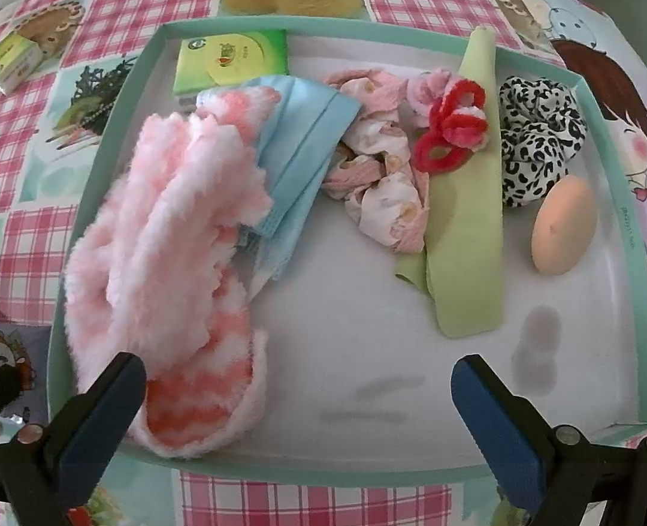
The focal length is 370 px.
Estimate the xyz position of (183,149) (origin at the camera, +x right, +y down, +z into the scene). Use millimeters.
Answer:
(-49, -40, 119)

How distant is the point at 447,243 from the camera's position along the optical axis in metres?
0.156

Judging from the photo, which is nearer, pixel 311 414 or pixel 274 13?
pixel 311 414

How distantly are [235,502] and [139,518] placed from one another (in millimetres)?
49

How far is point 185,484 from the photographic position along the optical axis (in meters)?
0.132

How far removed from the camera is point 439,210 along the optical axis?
0.528 ft

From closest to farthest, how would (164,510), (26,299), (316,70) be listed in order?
(164,510)
(26,299)
(316,70)

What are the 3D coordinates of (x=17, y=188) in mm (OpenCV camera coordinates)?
(-191, -45, 168)

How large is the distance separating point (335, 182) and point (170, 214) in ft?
0.238

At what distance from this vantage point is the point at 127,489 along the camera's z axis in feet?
0.420

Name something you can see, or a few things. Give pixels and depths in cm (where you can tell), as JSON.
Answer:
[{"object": "blue mask", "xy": [307, 143], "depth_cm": 14.5}, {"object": "leopard scrunchie", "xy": [538, 134], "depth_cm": 15.2}, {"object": "teal tray", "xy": [646, 305]}, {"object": "beige sponge", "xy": [562, 224], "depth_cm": 14.0}, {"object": "green tissue pack", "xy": [232, 62], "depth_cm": 16.8}, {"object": "pink fluffy cloth", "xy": [163, 245], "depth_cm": 11.0}]

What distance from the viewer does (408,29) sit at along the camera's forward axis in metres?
0.181

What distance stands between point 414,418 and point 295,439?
0.051 meters

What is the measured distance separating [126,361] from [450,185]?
15.1 centimetres

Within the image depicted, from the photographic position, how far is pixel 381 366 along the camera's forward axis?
0.498ft

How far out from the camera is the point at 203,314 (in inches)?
4.87

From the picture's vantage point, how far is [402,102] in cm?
16.2

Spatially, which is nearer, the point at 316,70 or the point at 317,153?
the point at 317,153
